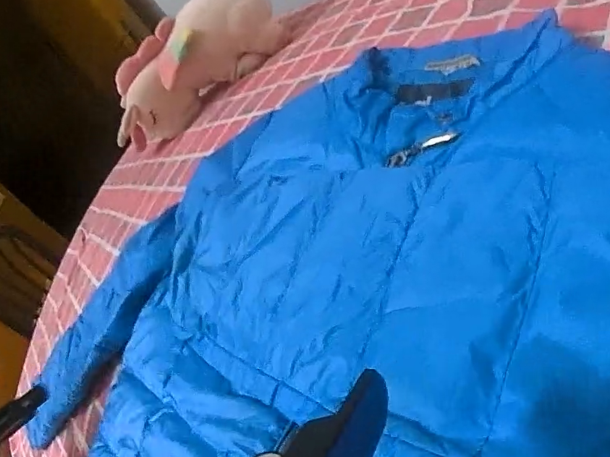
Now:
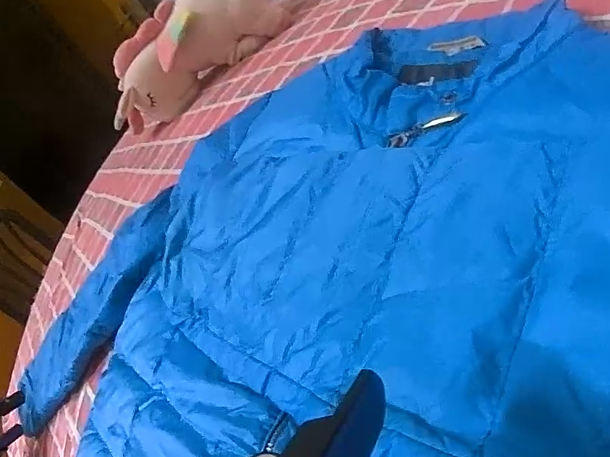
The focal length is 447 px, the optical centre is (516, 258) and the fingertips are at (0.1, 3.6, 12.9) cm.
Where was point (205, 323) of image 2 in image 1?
[213, 337]
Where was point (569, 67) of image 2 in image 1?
[560, 85]
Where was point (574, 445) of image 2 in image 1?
[568, 449]
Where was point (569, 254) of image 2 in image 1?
[560, 270]
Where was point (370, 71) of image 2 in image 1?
[369, 91]
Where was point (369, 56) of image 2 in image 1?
[368, 75]
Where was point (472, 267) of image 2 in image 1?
[468, 283]
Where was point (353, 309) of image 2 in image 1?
[356, 324]
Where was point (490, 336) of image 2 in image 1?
[487, 348]
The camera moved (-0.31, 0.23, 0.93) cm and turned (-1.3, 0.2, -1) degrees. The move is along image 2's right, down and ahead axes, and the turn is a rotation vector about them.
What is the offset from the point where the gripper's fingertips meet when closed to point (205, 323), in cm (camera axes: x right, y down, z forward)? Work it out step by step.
Same point in image 1: (213, 337)
Lens distortion: too large to triangulate
Depth ≈ 21.8 cm
Right of the camera ≈ -18.7 cm
Down from the camera ≈ 3.9 cm
Offset = (right, down, depth) − fingertips = (-18.7, 3.9, 21.8) − (0.1, 3.6, 12.9) = (-18.8, 0.3, 8.9) cm
Between the fingers? no
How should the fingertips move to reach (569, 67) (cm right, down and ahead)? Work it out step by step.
Same point in image 1: (560, 85)
Lens distortion: too large to triangulate
Depth ≈ 23.0 cm
Right of the camera ≈ 2.9 cm
Down from the camera ≈ -10.6 cm
Offset = (right, down, depth) − fingertips = (2.9, -10.6, 23.0) − (0.1, 3.6, 12.9) = (2.8, -14.2, 10.1) cm
Between the fingers? no
